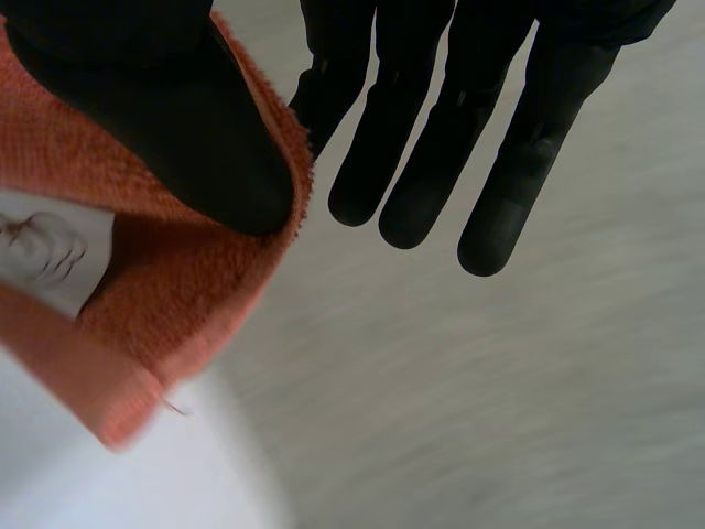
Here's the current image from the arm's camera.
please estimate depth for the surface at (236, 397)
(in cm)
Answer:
60.6
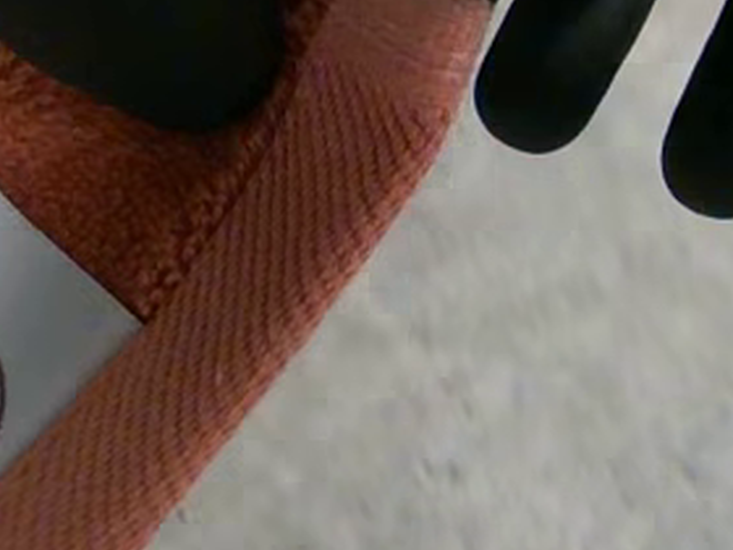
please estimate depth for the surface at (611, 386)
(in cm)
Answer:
70.7
